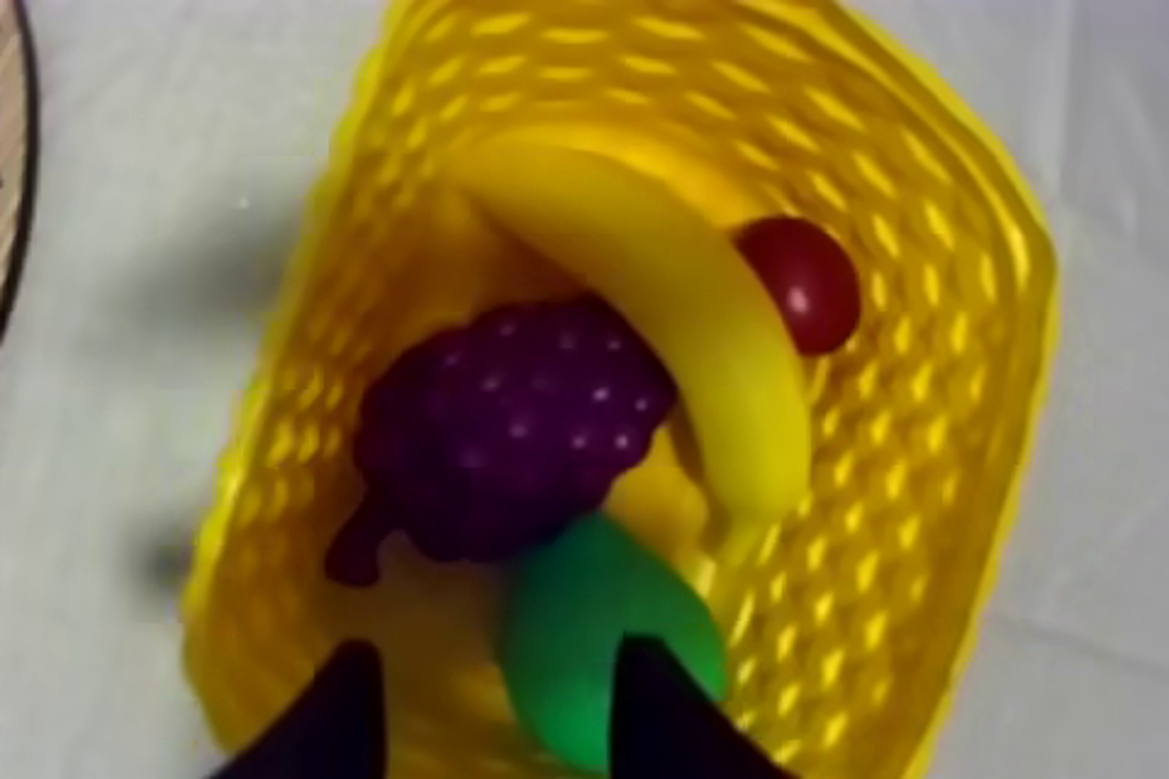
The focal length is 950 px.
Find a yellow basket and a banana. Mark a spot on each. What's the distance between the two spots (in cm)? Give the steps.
Yellow basket: pixel (970, 439), depth ≈ 23.4 cm
Banana: pixel (678, 305), depth ≈ 24.5 cm
Difference across the image ≈ 8.6 cm
Depth difference = 24.5 - 23.4 = 1.1 cm
Straight-line distance = √(difference across the image² + depth difference²) = √(8.6² + 1.1²) = 8.7 cm
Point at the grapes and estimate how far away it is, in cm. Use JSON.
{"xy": [507, 424], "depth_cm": 24.1}
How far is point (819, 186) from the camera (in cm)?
26.7
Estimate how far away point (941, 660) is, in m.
0.219
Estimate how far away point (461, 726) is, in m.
0.275
